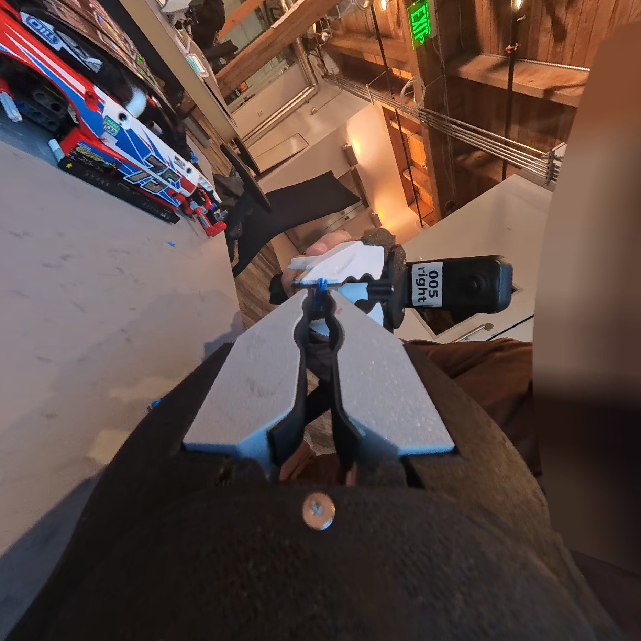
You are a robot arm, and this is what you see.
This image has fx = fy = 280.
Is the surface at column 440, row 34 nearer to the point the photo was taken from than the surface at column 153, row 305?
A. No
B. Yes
A. No
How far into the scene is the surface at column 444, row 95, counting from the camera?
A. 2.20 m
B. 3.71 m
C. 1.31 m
B. 3.71 m
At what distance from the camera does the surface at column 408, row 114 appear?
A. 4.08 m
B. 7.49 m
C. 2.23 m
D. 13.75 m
A. 4.08 m
